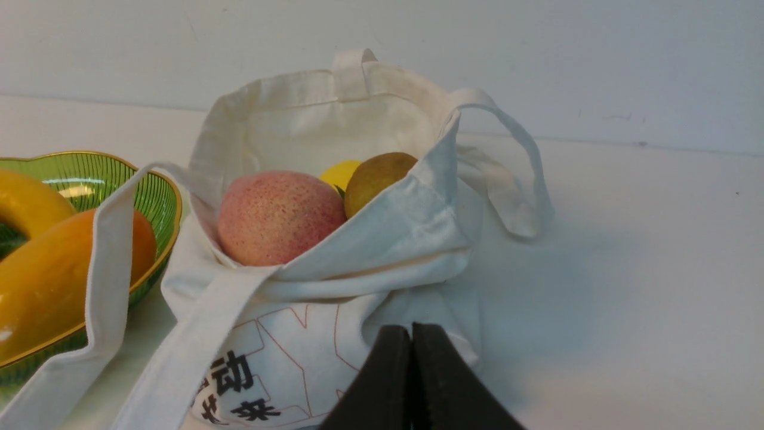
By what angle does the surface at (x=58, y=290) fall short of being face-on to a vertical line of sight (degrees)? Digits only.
43
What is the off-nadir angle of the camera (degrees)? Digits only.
56
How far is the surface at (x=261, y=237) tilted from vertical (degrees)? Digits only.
38
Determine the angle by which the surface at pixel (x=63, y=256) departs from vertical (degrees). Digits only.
67
